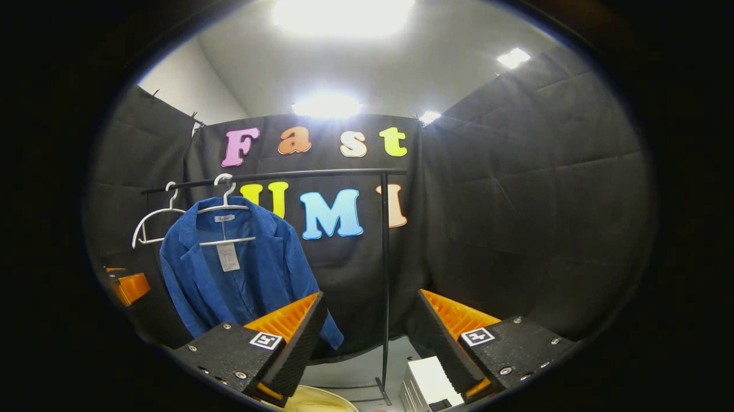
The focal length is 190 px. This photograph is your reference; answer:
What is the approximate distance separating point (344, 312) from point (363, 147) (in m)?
1.247

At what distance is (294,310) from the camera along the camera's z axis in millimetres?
113

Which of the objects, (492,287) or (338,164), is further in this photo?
(338,164)

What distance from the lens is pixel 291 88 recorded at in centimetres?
222.4

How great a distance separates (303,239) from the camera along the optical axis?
1024 mm

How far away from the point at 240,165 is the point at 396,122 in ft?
3.947

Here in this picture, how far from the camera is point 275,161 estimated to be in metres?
1.094

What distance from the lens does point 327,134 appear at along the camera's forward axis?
3.801ft

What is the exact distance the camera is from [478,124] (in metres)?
0.803

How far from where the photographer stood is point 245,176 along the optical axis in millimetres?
414

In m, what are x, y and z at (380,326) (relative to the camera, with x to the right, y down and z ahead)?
(0.095, 0.977, 1.070)

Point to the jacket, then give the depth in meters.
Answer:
[240, 275], 0.399 meters

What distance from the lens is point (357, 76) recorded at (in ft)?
6.667

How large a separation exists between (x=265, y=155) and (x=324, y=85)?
80.91 inches

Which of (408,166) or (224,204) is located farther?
(408,166)

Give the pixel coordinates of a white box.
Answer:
[430,382]

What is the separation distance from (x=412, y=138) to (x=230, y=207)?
50.76 inches

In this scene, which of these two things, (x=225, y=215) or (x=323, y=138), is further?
(x=323, y=138)

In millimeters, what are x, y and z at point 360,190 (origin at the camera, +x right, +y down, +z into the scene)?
(-38, -106, 1144)
